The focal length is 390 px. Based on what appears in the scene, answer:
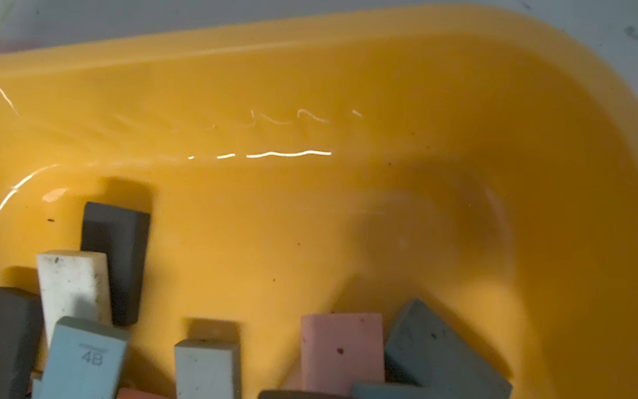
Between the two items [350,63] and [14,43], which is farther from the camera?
[14,43]

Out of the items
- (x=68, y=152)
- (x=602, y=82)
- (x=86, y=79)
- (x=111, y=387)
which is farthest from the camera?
(x=68, y=152)

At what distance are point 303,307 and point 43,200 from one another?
124 millimetres

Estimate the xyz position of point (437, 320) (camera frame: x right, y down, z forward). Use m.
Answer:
(0.040, 0.039, 0.132)

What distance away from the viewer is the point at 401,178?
5.88 inches

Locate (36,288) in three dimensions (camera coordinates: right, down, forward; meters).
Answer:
(-0.128, 0.038, 0.166)

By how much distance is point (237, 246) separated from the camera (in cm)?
15.7

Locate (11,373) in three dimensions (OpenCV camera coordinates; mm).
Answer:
(-131, 69, 150)

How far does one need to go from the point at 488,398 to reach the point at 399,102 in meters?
0.09

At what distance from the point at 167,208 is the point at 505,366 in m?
0.14

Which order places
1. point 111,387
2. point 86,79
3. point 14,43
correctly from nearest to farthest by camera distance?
point 86,79, point 111,387, point 14,43

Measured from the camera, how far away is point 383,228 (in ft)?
0.49

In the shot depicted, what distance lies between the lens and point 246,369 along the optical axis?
5.98 inches

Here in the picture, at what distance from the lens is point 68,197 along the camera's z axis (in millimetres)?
169

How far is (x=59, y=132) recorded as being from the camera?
0.14 m

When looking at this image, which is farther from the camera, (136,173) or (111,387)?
(136,173)

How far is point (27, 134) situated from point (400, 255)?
145 mm

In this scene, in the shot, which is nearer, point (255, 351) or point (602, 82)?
point (602, 82)

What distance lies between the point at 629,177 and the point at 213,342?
0.14 m

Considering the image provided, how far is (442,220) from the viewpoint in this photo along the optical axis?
0.482 feet

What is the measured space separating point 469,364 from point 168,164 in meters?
0.13

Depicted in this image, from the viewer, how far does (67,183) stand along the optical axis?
0.17 m

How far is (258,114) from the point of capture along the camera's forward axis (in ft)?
0.43
